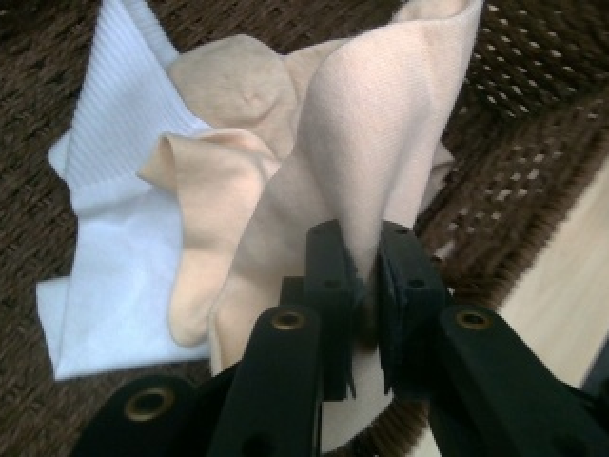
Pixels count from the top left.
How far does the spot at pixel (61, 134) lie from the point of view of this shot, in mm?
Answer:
218 mm.
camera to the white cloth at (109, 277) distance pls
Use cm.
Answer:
It's roughly 20.6 cm from the lens.
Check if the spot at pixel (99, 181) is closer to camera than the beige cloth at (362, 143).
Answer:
no
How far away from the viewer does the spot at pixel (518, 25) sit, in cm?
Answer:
23.0 cm or so.
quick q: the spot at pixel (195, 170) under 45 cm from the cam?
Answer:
yes
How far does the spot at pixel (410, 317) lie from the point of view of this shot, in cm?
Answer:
The camera is 7.5 cm from the spot at pixel (410, 317).
